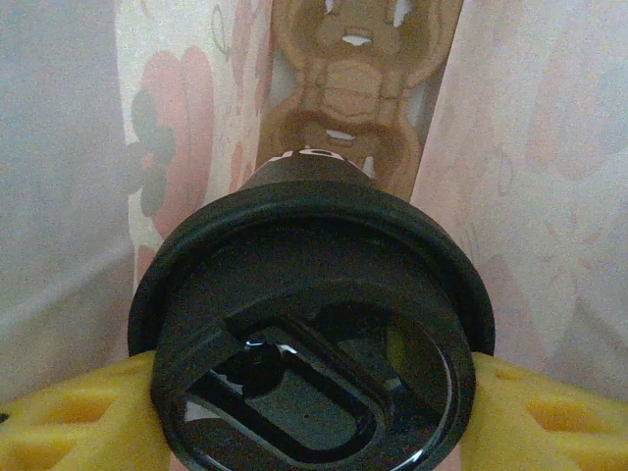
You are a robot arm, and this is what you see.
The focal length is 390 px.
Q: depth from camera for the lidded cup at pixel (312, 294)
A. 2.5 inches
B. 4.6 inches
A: A.
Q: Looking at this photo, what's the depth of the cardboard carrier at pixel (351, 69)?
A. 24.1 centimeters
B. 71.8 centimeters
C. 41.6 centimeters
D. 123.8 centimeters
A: A.
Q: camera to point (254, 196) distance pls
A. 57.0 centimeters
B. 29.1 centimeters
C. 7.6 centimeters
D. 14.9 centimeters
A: C.
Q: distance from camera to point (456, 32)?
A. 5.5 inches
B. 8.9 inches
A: B.
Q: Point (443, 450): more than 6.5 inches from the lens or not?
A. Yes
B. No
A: B.
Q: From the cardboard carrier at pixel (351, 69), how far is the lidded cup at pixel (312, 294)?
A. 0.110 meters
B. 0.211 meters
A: B.
